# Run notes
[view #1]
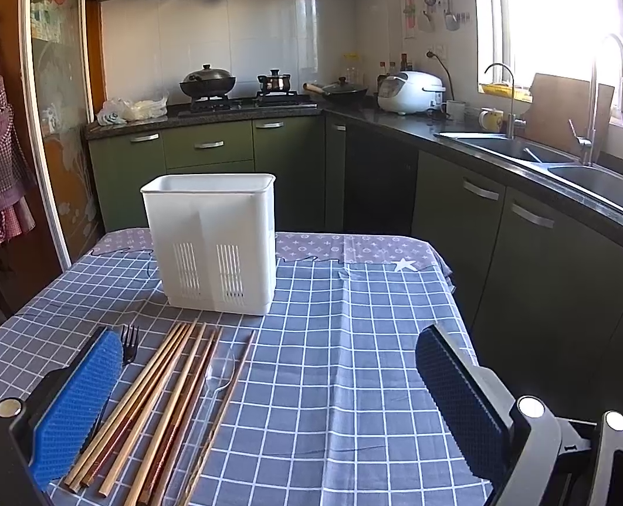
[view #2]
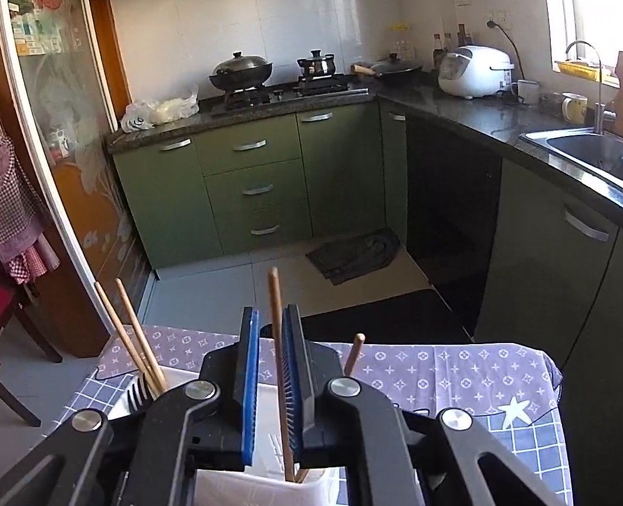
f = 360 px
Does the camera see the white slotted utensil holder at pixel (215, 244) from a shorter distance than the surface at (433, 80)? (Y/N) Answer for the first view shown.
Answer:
Y
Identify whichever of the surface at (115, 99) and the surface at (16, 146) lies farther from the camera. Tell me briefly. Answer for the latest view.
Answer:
I'd go with the surface at (115, 99).
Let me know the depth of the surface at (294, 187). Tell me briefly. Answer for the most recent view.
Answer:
About 1726 millimetres.
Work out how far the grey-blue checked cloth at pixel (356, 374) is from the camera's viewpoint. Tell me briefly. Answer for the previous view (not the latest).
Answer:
Roughly 345 millimetres from the viewpoint.
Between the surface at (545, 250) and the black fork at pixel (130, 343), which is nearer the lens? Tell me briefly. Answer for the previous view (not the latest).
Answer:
I'd say the black fork at pixel (130, 343).
